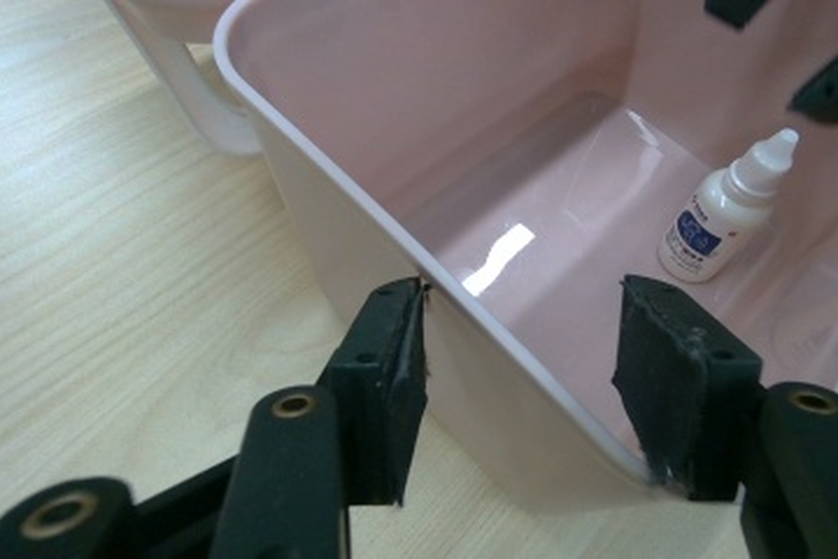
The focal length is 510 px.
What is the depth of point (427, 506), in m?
0.191
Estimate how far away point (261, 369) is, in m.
0.208
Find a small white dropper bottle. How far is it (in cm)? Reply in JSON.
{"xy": [720, 210], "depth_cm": 21.0}
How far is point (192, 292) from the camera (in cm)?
22.0
